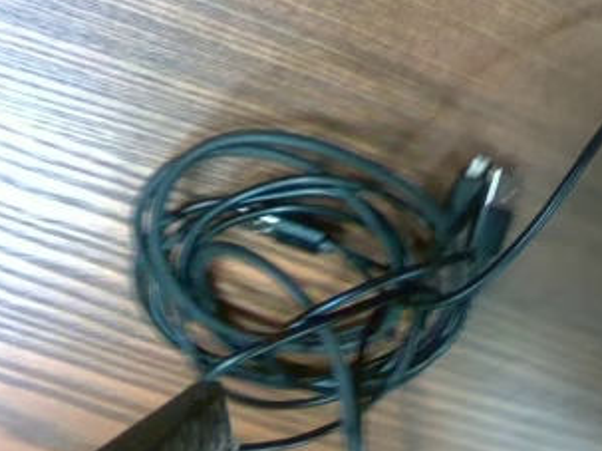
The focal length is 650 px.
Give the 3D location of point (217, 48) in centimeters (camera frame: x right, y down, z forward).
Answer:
(-2.4, -5.3, 20.1)

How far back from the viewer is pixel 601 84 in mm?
195

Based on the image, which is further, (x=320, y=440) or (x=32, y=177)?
(x=320, y=440)

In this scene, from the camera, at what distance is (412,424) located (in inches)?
10.67

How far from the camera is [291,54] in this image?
199 millimetres

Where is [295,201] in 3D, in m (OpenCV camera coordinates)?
(-0.001, -0.008, 0.222)

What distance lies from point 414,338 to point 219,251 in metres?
0.08

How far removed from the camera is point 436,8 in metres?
0.19

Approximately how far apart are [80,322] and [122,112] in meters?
0.08

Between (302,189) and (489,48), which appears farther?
(302,189)

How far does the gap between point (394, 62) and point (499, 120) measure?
4.0cm

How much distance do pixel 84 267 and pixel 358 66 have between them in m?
0.12

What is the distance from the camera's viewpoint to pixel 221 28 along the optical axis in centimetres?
19.7

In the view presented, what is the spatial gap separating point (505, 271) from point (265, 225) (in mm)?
89

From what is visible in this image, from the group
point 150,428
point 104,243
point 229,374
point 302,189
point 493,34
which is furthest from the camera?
point 229,374

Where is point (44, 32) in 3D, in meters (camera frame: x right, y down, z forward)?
(-0.073, -0.056, 0.202)

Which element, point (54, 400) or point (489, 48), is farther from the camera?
point (54, 400)

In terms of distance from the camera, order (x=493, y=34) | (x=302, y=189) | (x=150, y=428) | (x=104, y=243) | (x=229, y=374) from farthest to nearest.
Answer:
(x=229, y=374), (x=104, y=243), (x=302, y=189), (x=493, y=34), (x=150, y=428)

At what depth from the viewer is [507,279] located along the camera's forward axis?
0.23 meters

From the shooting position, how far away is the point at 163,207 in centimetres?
22.7

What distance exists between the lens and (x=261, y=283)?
24.1 centimetres

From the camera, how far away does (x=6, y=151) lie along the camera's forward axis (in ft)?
0.73

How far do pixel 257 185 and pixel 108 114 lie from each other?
0.163 ft
